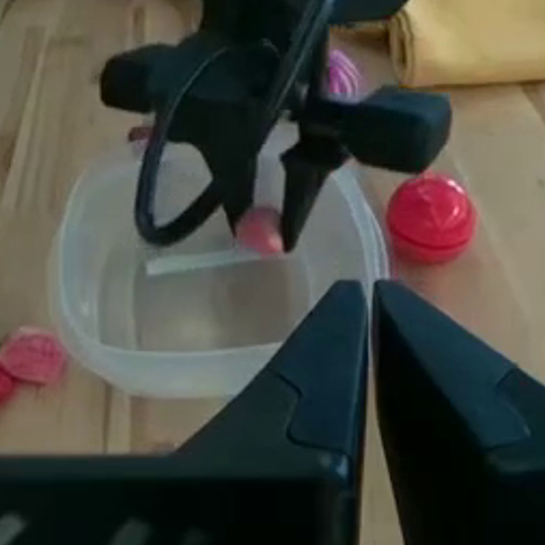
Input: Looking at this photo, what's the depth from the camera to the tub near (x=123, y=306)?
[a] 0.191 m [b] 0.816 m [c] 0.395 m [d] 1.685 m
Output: c
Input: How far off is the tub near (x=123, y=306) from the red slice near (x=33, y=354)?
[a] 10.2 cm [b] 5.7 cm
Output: b
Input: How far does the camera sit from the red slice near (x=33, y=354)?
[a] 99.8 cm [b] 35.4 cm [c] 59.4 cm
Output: b
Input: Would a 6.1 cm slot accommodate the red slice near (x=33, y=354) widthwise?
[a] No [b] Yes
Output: b
